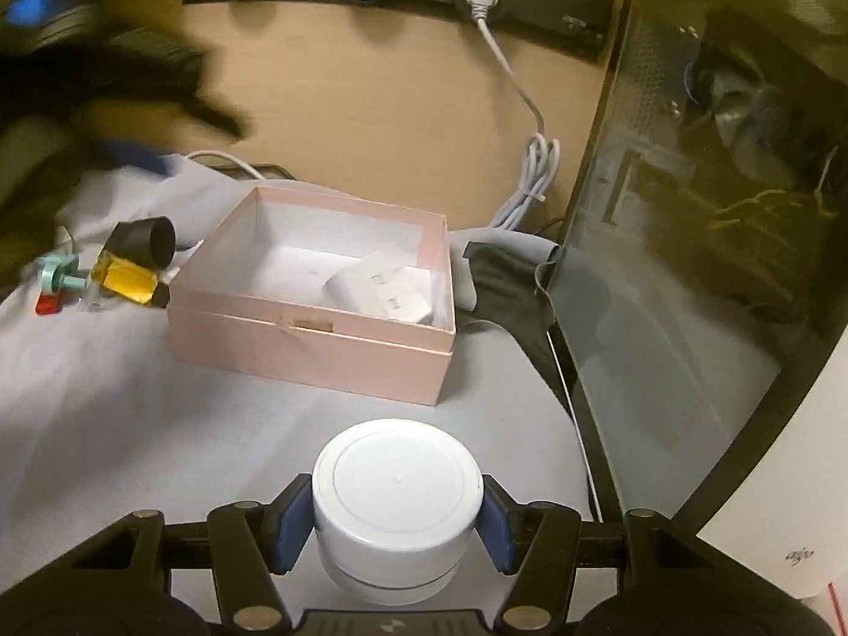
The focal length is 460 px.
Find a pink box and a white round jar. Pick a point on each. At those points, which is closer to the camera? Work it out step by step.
Pink box: at (313, 342), depth ~ 30.1 cm
White round jar: at (396, 501), depth ~ 11.4 cm
Depths: 11.4 < 30.1
Closer: white round jar
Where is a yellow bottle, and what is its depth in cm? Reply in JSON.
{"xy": [132, 275], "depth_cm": 35.3}
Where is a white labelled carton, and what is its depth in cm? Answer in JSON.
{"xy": [381, 290], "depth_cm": 38.9}
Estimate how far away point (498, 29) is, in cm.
38.1
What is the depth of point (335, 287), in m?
0.374
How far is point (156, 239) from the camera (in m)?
0.360
